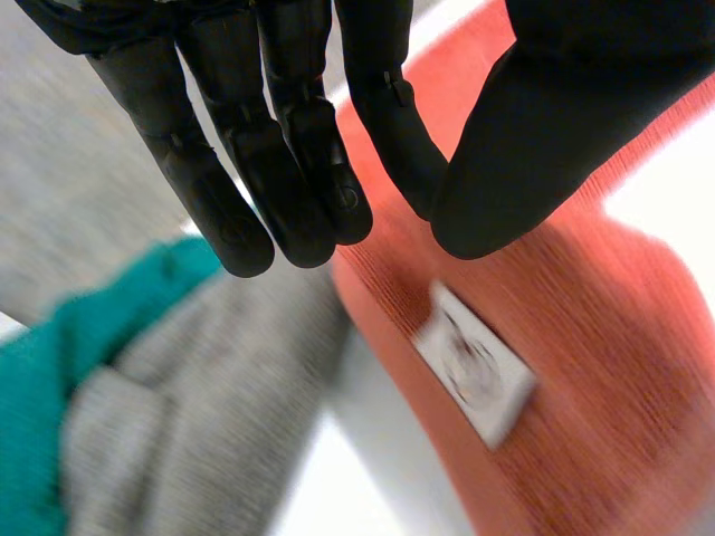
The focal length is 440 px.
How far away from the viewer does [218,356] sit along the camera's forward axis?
248 mm

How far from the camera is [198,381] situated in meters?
0.236

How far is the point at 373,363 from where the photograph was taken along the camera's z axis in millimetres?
195

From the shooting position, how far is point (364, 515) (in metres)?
0.158

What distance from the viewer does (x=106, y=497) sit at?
0.175m

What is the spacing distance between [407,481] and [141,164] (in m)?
0.520

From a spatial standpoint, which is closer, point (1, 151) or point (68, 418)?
point (68, 418)

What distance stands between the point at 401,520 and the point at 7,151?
56.5 centimetres

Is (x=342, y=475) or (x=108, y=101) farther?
(x=108, y=101)

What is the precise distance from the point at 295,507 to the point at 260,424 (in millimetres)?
34

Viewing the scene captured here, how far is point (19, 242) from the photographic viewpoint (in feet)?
1.701

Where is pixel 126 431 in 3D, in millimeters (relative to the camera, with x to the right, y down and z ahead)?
(-120, 83, 225)

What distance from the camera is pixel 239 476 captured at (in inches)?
6.62

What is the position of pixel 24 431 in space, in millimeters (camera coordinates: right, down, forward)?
(-197, 94, 256)

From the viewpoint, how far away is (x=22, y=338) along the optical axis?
0.297m

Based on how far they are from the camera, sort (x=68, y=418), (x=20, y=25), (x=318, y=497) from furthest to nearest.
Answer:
(x=20, y=25)
(x=68, y=418)
(x=318, y=497)

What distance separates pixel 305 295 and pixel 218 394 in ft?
0.209

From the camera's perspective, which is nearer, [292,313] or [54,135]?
[292,313]

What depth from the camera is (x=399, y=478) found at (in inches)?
6.33

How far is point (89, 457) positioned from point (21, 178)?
0.406 metres

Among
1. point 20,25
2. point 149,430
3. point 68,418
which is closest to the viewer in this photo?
point 149,430

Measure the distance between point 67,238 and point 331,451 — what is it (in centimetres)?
51.3

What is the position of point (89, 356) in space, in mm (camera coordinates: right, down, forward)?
(-179, 57, 291)
